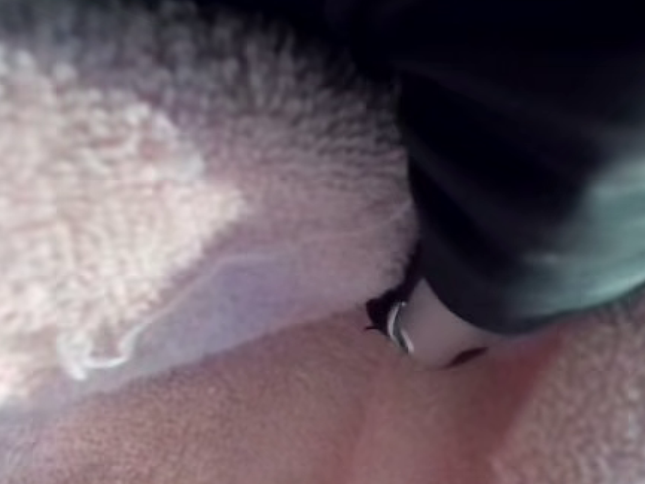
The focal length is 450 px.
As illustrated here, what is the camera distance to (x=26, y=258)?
9.0cm

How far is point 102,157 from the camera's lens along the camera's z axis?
0.086 m

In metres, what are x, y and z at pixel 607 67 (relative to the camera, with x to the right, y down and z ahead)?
(0.037, -0.023, 0.057)

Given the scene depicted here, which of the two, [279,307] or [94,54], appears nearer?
[94,54]

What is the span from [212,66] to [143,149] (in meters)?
0.020

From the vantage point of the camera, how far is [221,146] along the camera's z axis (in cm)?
9.3

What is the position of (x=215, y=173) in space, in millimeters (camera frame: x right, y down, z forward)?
(-22, -14, 95)

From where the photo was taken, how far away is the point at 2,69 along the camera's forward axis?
7.0 cm

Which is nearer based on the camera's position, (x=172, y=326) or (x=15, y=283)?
(x=15, y=283)

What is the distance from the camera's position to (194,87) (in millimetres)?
88

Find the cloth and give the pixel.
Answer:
(164, 460)

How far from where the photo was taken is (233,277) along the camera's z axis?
9.5 cm

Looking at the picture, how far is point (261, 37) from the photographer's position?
0.089m

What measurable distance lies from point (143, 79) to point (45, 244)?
0.037 m

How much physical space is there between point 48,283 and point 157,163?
3.4 cm

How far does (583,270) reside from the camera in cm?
8.6
